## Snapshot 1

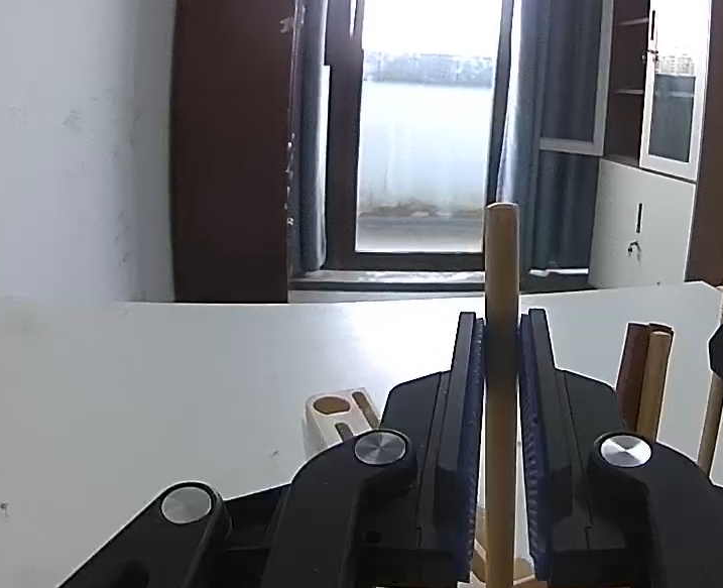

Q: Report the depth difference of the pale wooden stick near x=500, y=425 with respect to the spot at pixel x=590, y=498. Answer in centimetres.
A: 4 cm
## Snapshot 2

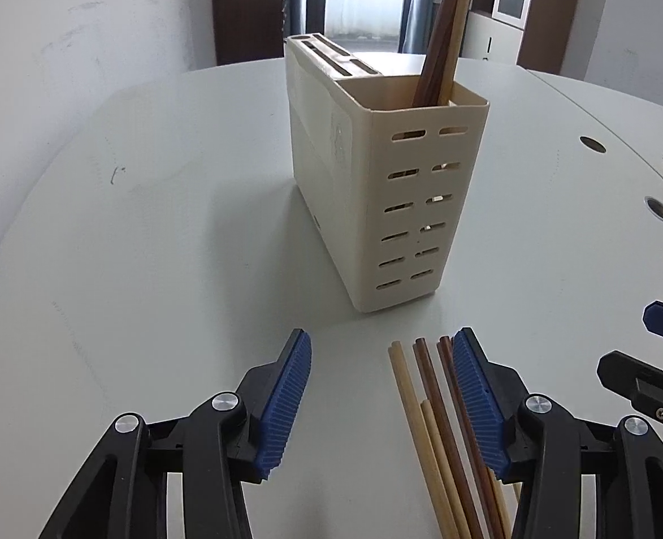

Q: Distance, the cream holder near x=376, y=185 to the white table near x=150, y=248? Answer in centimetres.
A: 24 cm
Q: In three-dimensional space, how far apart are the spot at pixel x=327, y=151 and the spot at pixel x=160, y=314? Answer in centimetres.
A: 18 cm
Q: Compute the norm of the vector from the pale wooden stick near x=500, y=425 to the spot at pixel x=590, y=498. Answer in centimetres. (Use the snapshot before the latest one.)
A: 4 cm
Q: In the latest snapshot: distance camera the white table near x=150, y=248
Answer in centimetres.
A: 30 cm
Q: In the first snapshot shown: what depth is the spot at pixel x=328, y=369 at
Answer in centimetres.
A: 68 cm
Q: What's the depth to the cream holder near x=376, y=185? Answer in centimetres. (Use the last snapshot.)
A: 17 cm
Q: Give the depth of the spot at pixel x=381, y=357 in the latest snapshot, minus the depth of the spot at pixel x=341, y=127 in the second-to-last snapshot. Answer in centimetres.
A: -292 cm
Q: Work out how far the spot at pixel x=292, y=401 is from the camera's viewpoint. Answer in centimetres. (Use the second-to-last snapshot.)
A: 61 cm
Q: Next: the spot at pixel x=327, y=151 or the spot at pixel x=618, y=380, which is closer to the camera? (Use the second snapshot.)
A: The spot at pixel x=618, y=380
